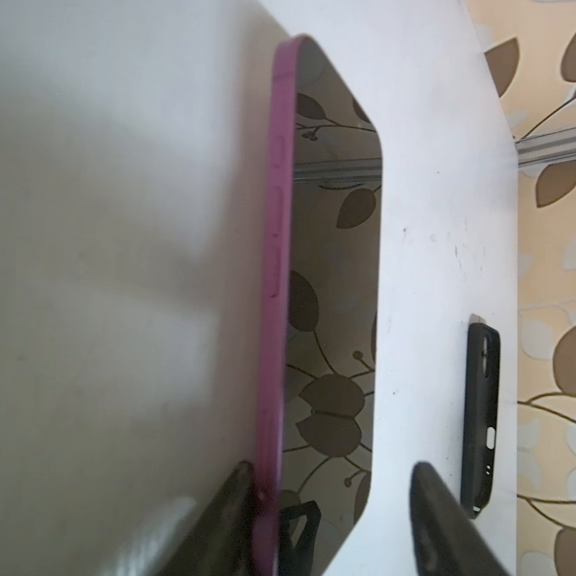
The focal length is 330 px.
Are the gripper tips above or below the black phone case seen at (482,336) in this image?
below
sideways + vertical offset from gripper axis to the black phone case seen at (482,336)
right: 13.8 centimeters, then down: 8.4 centimeters
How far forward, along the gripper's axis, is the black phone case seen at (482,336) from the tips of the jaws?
19.5 centimeters
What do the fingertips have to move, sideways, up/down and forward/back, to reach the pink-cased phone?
left: 1.5 centimeters, then up: 1.9 centimeters, then back: 0.7 centimeters
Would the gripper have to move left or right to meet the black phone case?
right
